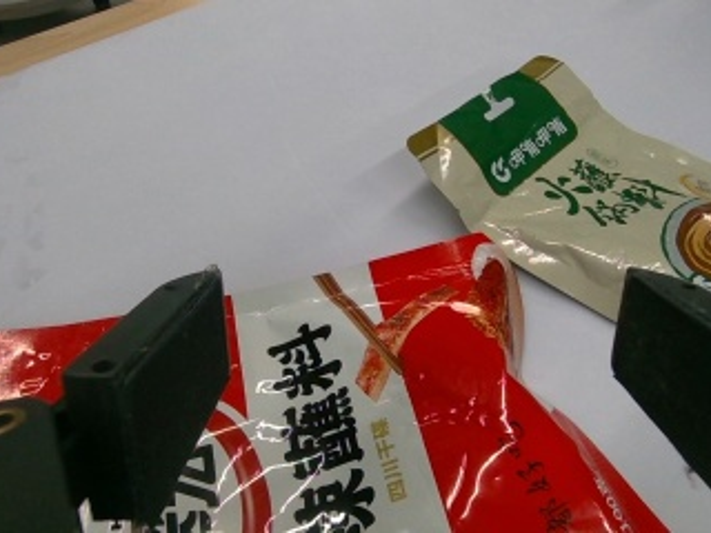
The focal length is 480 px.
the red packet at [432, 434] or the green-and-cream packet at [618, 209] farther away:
green-and-cream packet
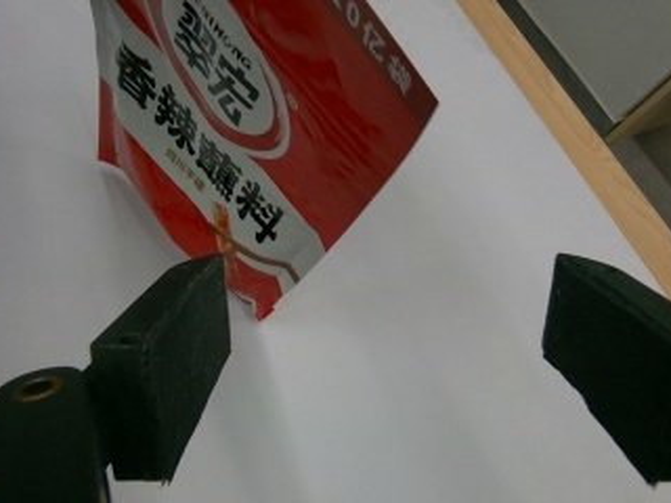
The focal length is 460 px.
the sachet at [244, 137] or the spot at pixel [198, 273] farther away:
sachet at [244, 137]
